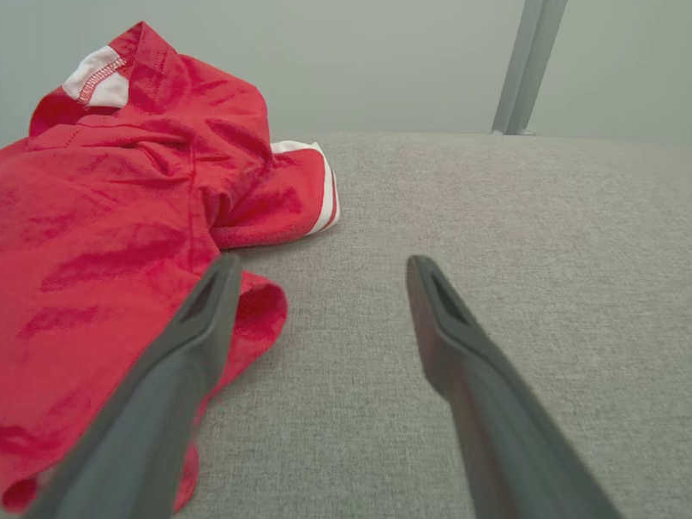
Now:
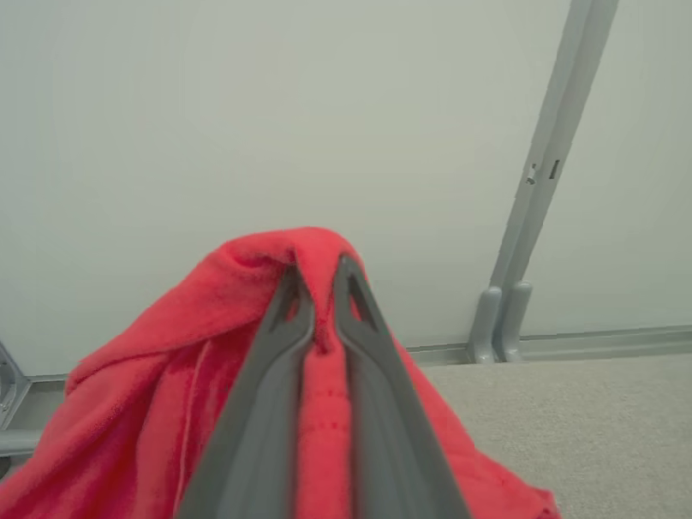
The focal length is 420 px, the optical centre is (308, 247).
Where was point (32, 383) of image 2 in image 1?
hidden
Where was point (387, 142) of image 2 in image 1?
out of view
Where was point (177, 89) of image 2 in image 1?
out of view
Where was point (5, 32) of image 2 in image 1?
out of view
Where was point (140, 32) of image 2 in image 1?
out of view
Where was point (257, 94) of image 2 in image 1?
out of view
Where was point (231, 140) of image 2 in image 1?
out of view
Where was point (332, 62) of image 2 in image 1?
out of view
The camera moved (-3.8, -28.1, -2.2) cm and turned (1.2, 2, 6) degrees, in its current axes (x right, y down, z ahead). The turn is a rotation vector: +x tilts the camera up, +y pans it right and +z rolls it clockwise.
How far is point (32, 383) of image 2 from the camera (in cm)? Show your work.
In image 1: hidden, so can't triangulate
Depth ≈ 79.7 cm
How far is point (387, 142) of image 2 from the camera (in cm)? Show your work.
In image 1: out of view, so can't triangulate
Depth ≈ 55.7 cm
